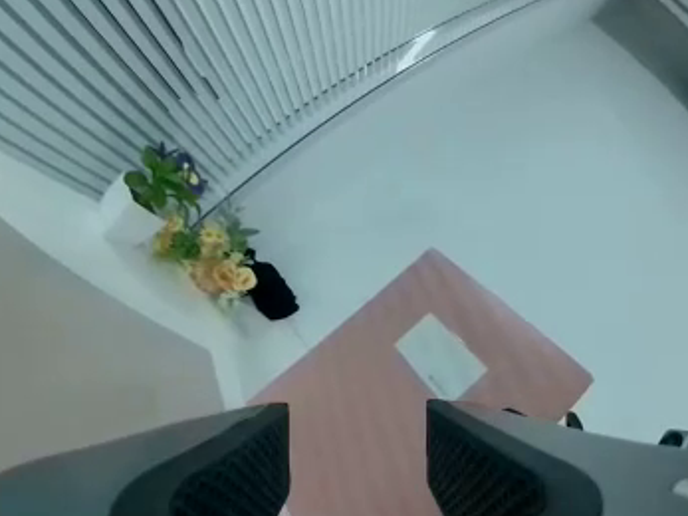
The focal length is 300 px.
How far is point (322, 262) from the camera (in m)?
0.83
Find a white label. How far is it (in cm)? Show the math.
Location: (431, 348)
Edges: (420, 376), (459, 340)
Size in pixels = √((459 − 420)² + (376 − 340)²) = 53 px
Real size ≈ 5.5 cm
Depth = focal length × real size / size in pixels = 300 × 5.5 / 53 = 31.1 cm
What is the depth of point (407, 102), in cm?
73.2
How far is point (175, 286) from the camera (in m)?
0.40
